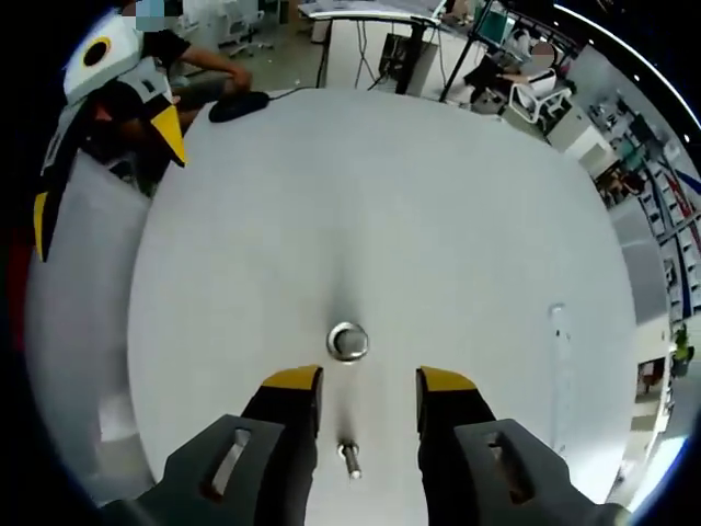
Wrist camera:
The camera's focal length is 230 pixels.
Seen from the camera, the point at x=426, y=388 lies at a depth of 8.3 cm.
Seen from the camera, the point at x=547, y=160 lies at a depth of 40.4 cm.
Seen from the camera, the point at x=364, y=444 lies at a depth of 17.5 cm.
